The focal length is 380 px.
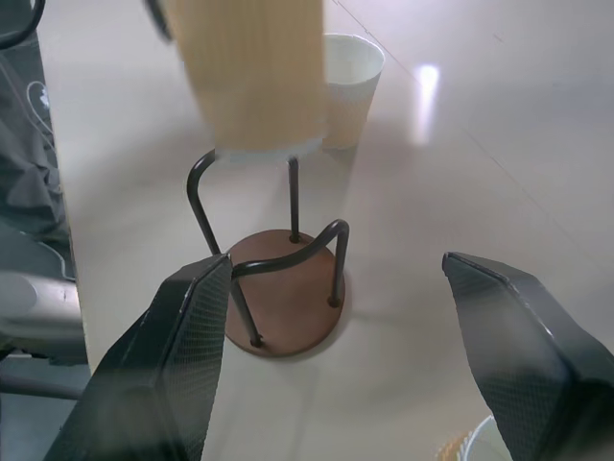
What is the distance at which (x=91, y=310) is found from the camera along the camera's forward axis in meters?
0.288

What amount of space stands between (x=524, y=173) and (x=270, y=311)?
0.277 metres

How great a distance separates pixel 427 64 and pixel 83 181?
1.312 feet

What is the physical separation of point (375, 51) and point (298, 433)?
1.006 feet

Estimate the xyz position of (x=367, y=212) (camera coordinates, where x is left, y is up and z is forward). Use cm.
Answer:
(-5.8, 1.5, 33.5)

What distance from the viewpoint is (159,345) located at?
2.46 inches

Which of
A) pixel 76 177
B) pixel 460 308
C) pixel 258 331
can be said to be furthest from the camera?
pixel 76 177

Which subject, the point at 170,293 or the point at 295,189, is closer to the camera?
the point at 170,293

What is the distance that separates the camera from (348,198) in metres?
0.344

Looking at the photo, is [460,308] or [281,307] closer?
[460,308]

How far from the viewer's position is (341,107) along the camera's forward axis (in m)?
0.332

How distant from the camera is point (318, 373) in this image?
263 mm

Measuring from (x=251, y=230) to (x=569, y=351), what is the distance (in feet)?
0.914

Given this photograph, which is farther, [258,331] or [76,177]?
[76,177]

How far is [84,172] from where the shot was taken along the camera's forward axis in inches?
14.17

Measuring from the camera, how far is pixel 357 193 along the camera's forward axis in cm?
34.7

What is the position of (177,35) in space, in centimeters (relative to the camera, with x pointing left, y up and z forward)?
(4.3, 6.7, 13.0)

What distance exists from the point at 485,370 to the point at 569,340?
0.023 m

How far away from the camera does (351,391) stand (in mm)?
257

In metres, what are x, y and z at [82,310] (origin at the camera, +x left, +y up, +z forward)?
(0.169, -0.062, 0.289)

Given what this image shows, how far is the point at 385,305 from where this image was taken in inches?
11.34

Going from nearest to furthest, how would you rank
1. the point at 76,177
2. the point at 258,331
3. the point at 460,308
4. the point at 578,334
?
the point at 578,334, the point at 460,308, the point at 258,331, the point at 76,177

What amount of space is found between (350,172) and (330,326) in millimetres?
154
